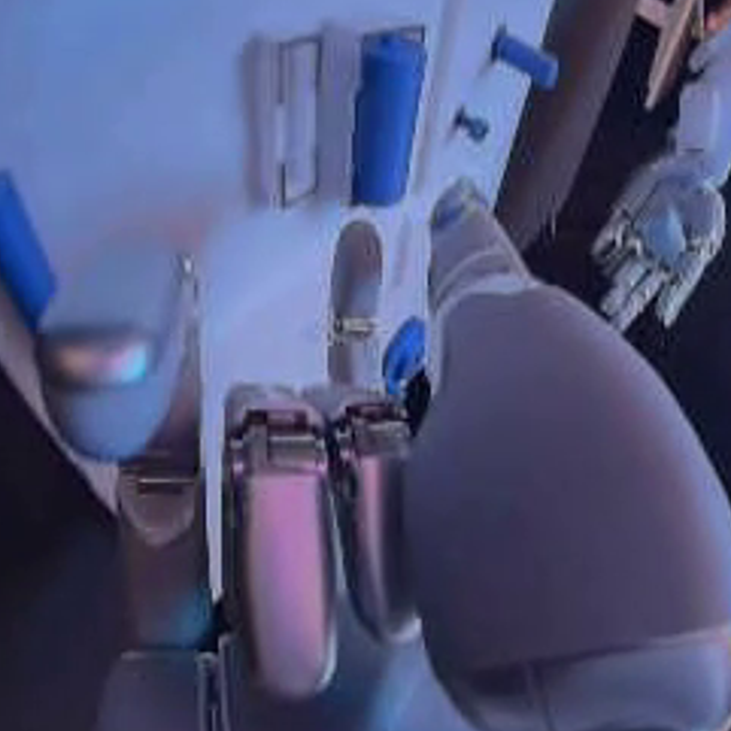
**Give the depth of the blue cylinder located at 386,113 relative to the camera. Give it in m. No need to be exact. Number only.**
0.16

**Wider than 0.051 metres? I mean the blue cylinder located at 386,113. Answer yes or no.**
No

